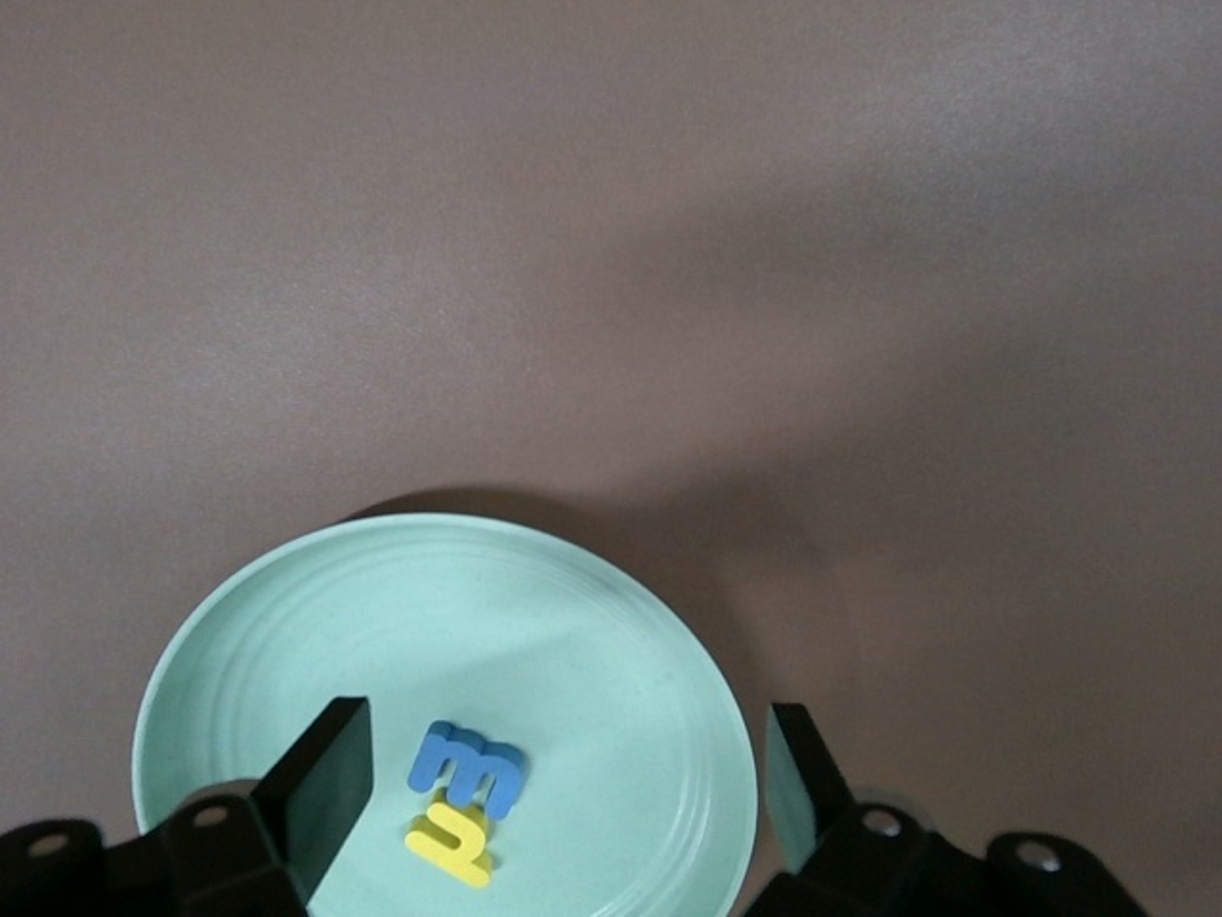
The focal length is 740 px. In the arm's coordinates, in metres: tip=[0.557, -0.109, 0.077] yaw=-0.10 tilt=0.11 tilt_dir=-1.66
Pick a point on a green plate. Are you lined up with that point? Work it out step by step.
Green plate: pixel (631, 671)
Spot straight below the gripper: (585, 610)
Error right in the picture ~ 0.015 m
Error up in the picture ~ -0.023 m
Picture right, in the arm's axes = (cos(yaw), sin(yaw)) = (cos(-0.10), sin(-0.10)) = (0.995, -0.100)
Picture up, in the arm's axes = (-sin(yaw), cos(yaw)) = (0.100, 0.995)
Move = error right * picture right + error up * picture up = 0.015 * (0.995, -0.100) + (-0.023) * (0.100, 0.995) = (0.013, -0.024) m
Target = tip + move = (0.557, -0.109) + (0.013, -0.024) = (0.570, -0.133) m
Length of the move = sqrt(0.013**2 + (-0.024)**2) = 0.027 m
Lined up (within 0.02 m)? 0.027 >= 0.02, so no
